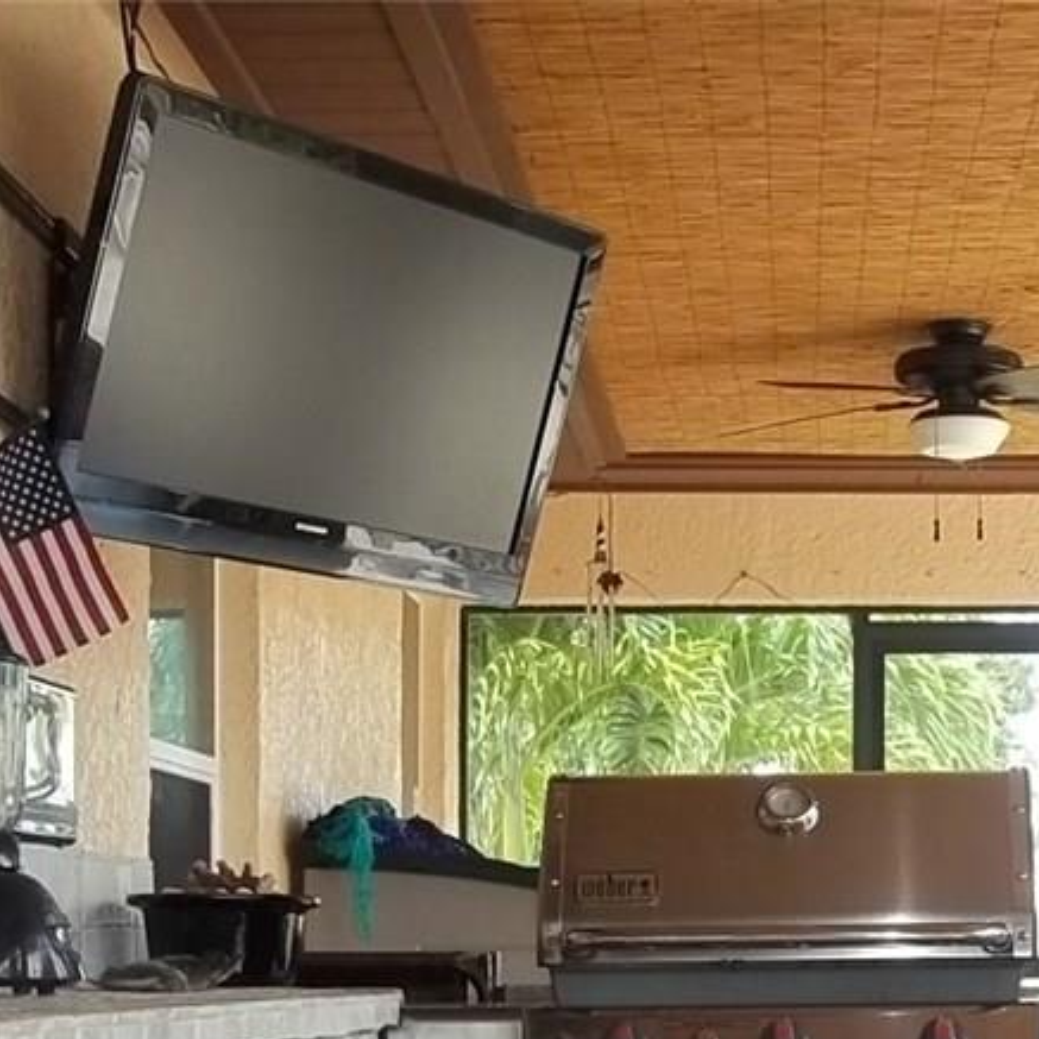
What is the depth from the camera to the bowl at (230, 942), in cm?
365.0
